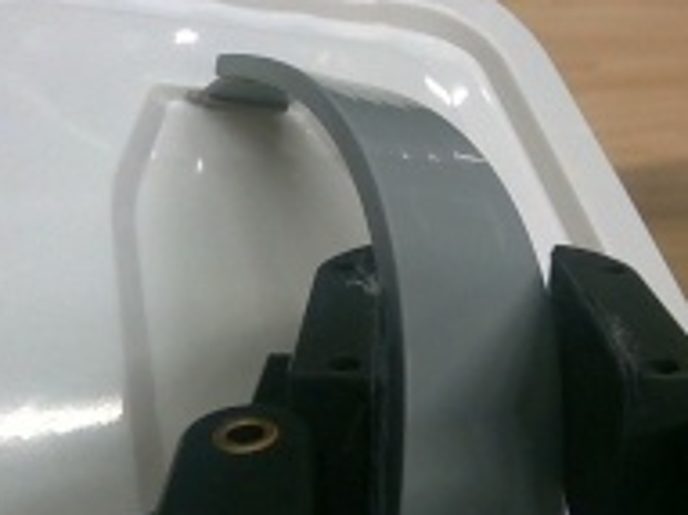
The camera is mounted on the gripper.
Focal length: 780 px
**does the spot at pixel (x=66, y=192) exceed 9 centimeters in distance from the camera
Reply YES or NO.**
YES

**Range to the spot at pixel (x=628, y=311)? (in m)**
The depth is 0.083 meters.

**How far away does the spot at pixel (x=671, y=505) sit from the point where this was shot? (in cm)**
I'd say 7.3 centimeters.

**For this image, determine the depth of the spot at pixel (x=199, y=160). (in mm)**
About 175 millimeters from the camera.

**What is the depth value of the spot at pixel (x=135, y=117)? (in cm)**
Around 17.7 centimeters.

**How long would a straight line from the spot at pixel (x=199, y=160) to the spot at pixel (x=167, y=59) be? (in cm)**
3.1 centimeters or so.

